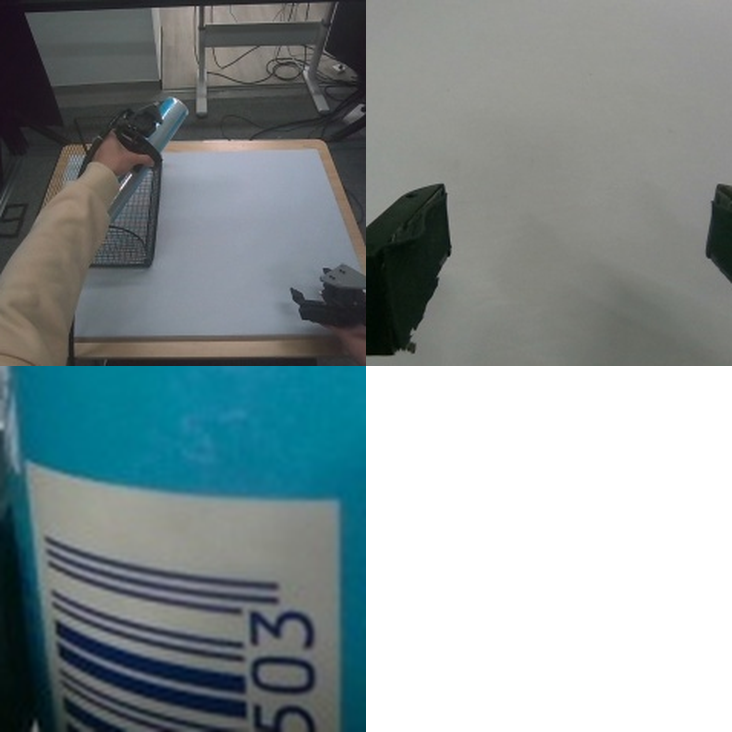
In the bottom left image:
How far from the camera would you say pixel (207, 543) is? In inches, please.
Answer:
2.5in
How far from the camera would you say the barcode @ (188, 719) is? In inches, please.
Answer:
2.8in
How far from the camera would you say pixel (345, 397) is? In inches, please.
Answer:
2.3in
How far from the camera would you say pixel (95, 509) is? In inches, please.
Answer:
2.7in
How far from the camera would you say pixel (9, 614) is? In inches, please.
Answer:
3.4in
